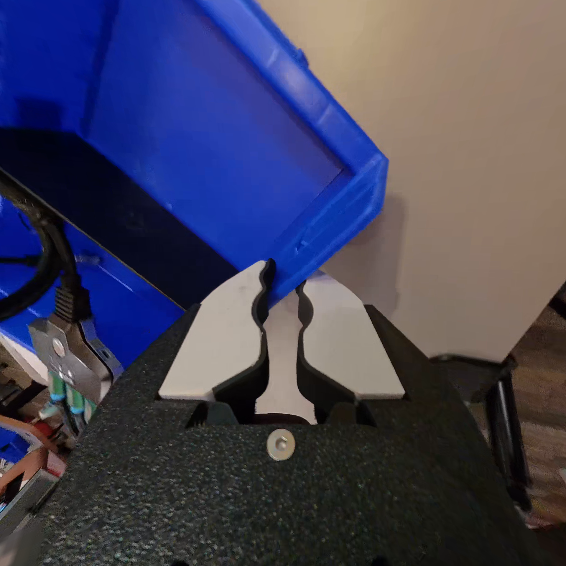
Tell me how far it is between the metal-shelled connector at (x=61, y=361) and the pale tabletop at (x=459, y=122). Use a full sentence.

Going straight from the metal-shelled connector at (x=61, y=361) to the pale tabletop at (x=459, y=122) covers 336 millimetres.

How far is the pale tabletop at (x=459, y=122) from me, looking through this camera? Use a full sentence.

Along the camera's viewing axis, the pale tabletop at (x=459, y=122) is 145 millimetres out.

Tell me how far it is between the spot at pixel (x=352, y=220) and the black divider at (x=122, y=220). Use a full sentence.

The real-world distance between the spot at pixel (x=352, y=220) and the black divider at (x=122, y=220) is approximately 165 millimetres.

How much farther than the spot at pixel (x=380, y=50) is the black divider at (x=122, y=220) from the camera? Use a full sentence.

Behind the spot at pixel (x=380, y=50), at a greater camera distance, sits the black divider at (x=122, y=220), by 37 millimetres.

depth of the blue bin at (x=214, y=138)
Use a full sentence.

In camera coordinates, the blue bin at (x=214, y=138) has a depth of 180 millimetres.

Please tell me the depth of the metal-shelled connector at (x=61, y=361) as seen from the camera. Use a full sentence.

Along the camera's viewing axis, the metal-shelled connector at (x=61, y=361) is 195 millimetres out.

